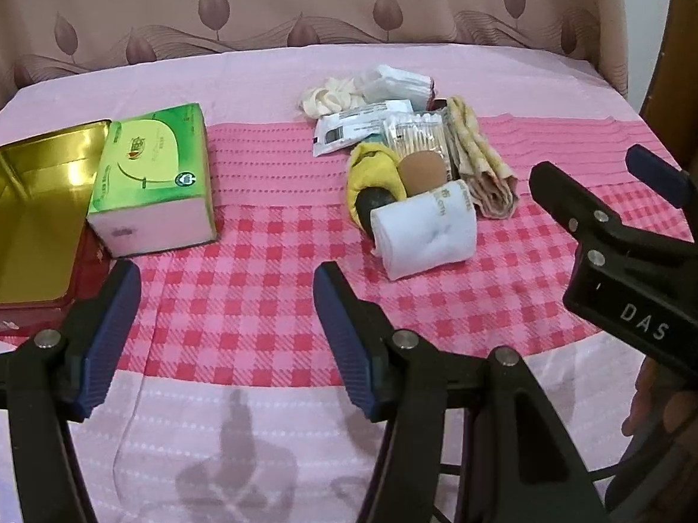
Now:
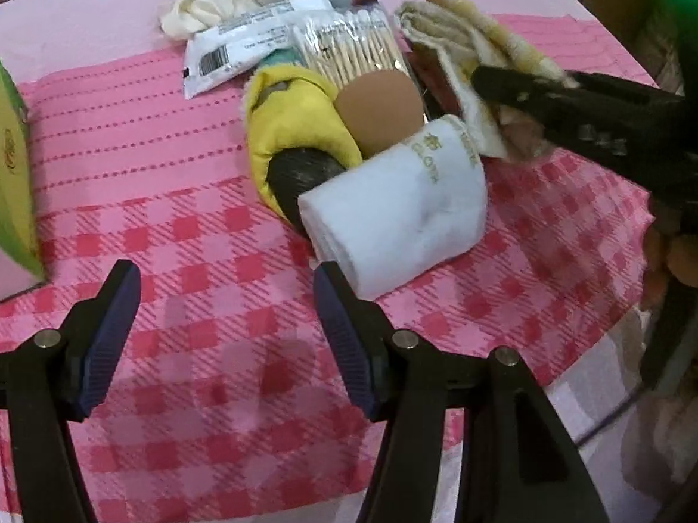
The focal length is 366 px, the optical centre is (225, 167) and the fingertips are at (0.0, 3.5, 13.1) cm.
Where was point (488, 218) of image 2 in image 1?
[483, 247]
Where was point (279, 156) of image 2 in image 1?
[363, 191]
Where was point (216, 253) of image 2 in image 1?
[320, 240]
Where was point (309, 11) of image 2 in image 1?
[395, 112]
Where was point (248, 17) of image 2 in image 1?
[359, 110]
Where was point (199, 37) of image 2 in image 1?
[326, 119]
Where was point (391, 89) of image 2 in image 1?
[430, 161]
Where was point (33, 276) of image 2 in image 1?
[212, 234]
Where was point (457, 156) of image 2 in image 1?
[459, 203]
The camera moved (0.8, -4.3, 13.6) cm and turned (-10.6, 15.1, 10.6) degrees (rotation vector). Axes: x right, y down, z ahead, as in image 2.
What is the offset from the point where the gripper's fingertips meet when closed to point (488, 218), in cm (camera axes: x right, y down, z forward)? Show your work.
Match in image 1: (483, 247)
Lens distortion: too large to triangulate
Depth by eye ≈ 15.7 cm
Right of the camera ≈ 14.0 cm
Down from the camera ≈ 2.7 cm
From the fingertips = (right, down, depth) − fingertips = (14.0, 2.7, 15.7) − (0.0, 3.5, 13.1) = (14.0, -0.8, 2.6) cm
Would closing now pinch that exact spot? no
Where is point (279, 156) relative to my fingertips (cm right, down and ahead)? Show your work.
Match in image 1: (363, 191)
Lens distortion: small
Corrected for the turn = (363, 191) rotated by (10.6, -15.1, -10.6) degrees = (258, 108)
Disparity in y = 108 − 156 = -48 px
Pixels from centre = 108 − 167 = -59 px
Depth = (focal length × move down − pixels from centre × move ahead) ÷ disparity = (366 × (-4.3) − (-59) × 13.6) ÷ (-48) = (-1573.8 − (-802.4)) ÷ (-48) = -771.4 ÷ (-48) = 16.1 cm
Right of the camera = (x − centre x) × depth ÷ focal length = (279 − 225) × 16.1 ÷ 366 = 2.4 cm
Down from the camera = (y − centre y) × depth ÷ focal length = (156 − 167) × 16.1 ÷ 366 = -0.5 cm
From the fingertips = (right, down, depth) − fingertips = (2.4, -0.5, 16.1) − (0.0, 3.5, 13.1) = (2.4, -4.0, 3.0) cm
Would closing now pinch that exact spot? no
